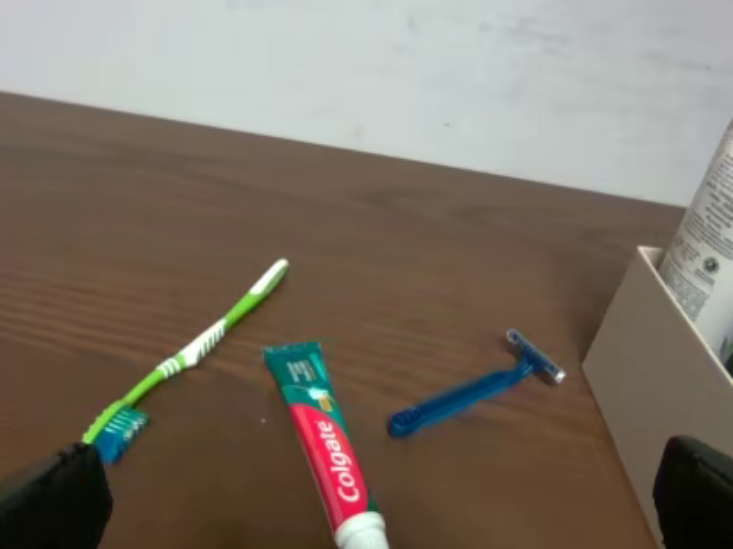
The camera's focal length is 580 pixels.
**Question:** Point (354, 476) to point (343, 496), how far in millimeters? No need to be exact.
**Answer:** Roughly 12 mm in a straight line.

**Question:** From the camera, how far is point (354, 476) in millimeters? No need to be exact.
**Answer:** Maybe 258 mm.

**Question:** Measure point (136, 214) to point (503, 120), straight line. Give it in millimeters. No need to be exact.
**Answer:** About 353 mm apart.

**Question:** Estimate the distance between the camera and point (503, 120). Give it in millimeters. No need to be exact.
**Answer:** 569 mm, roughly.

